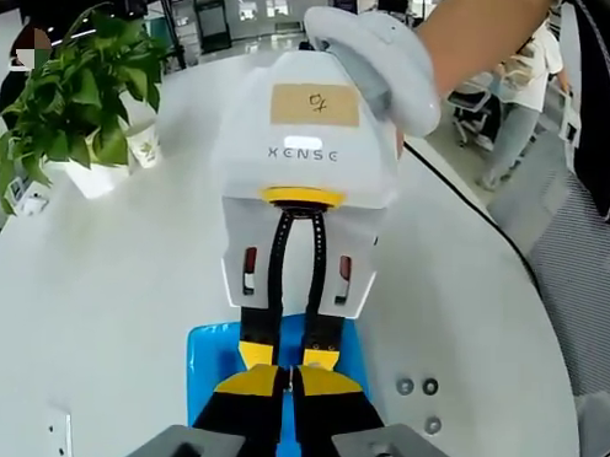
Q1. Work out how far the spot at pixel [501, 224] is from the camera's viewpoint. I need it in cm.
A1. About 30.2 cm.

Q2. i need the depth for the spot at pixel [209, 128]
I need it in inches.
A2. About 20.2 in.

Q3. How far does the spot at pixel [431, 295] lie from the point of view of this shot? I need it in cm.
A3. About 23.6 cm.

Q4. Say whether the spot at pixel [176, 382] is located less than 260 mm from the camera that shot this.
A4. Yep.

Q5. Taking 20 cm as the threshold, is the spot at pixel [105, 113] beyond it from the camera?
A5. Yep.

